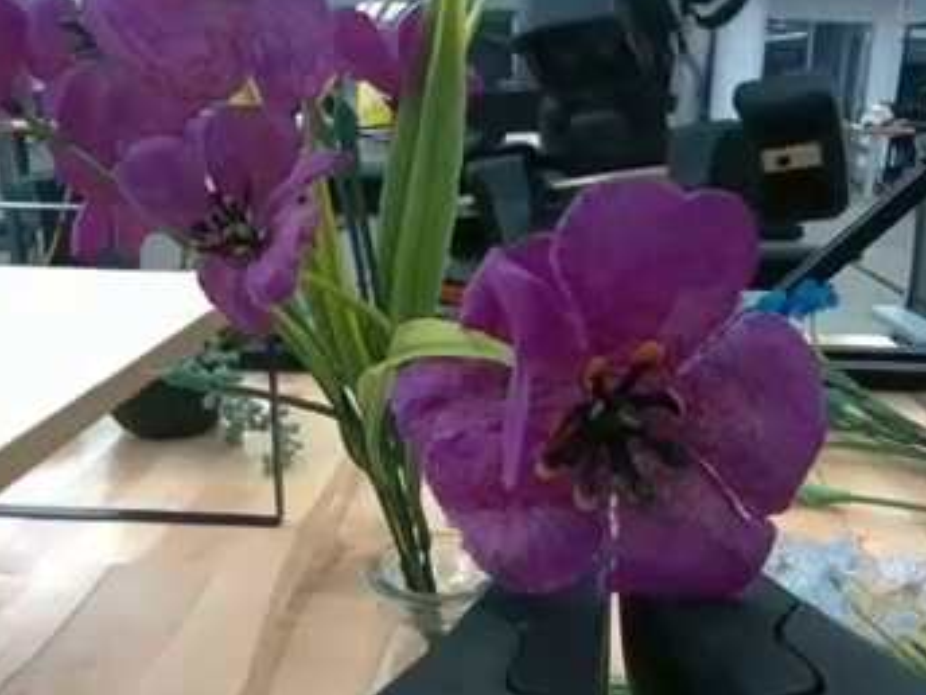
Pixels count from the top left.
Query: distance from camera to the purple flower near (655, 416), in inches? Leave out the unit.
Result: 3.2
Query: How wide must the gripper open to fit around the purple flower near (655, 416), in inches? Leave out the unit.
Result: 1.5
